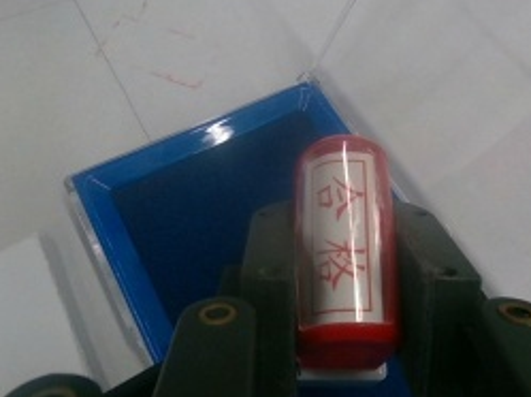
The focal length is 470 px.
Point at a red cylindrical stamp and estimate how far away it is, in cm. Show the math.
Pixel: (344, 195)
Edges: (341, 137), (349, 368)
Span in pixels = sqrt((349 - 341)^2 + (368 - 137)^2) = 231 px
Actual span: about 4.7 cm
Depth = focal length * actual span / span in pixels = 470 * 4.7 / 231 = 9.6 cm
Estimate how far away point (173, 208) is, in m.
0.135
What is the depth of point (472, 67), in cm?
19.1
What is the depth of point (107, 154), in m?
0.158
